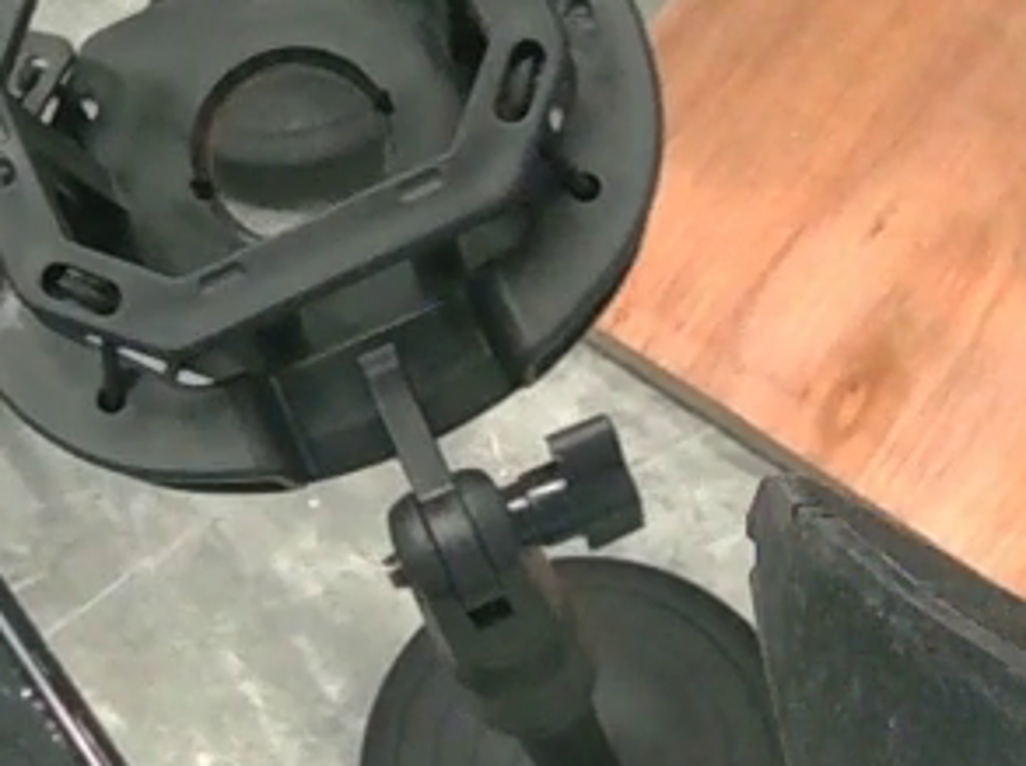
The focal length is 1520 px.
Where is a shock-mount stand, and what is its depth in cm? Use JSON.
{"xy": [145, 208], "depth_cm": 24.9}
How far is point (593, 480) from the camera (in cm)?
20.8
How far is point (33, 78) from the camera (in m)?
0.244
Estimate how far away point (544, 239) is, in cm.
20.6
